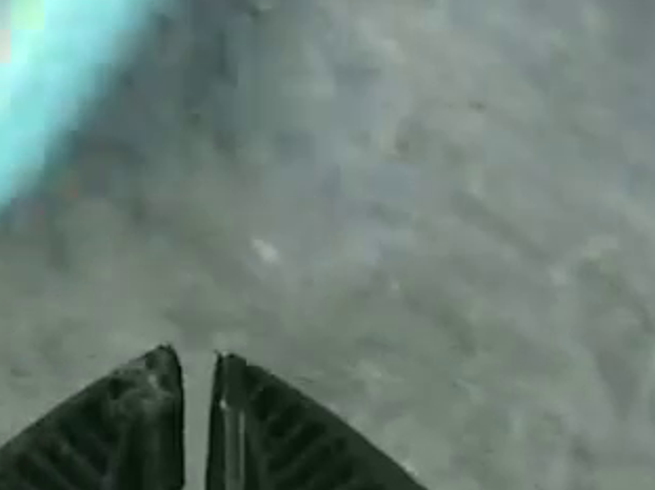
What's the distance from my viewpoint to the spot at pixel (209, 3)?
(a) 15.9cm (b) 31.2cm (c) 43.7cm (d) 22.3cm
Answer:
(a) 15.9cm
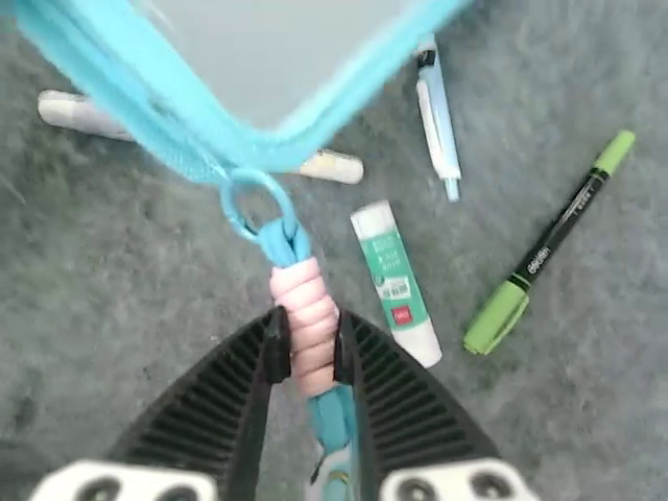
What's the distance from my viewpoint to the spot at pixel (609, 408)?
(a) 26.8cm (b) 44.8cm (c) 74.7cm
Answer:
(a) 26.8cm
